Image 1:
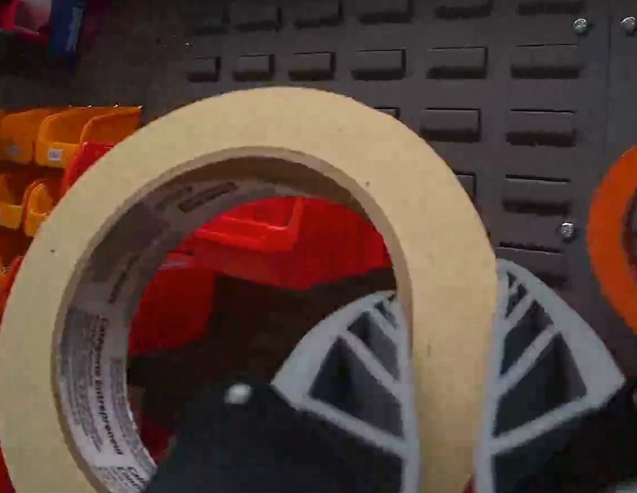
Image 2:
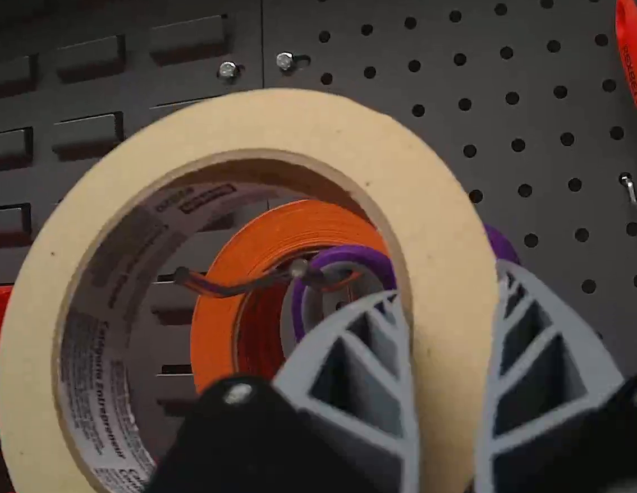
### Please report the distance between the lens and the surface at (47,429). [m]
0.116 m

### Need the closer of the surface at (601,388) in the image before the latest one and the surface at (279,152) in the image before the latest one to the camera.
the surface at (601,388) in the image before the latest one

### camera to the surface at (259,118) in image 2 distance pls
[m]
0.125 m

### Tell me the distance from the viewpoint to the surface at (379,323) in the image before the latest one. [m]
0.097 m

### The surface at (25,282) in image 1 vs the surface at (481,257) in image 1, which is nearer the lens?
the surface at (481,257) in image 1

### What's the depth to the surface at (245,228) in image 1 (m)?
0.322 m

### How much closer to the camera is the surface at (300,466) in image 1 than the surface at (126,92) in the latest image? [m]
0.274 m

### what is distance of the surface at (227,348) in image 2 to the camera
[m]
0.222 m

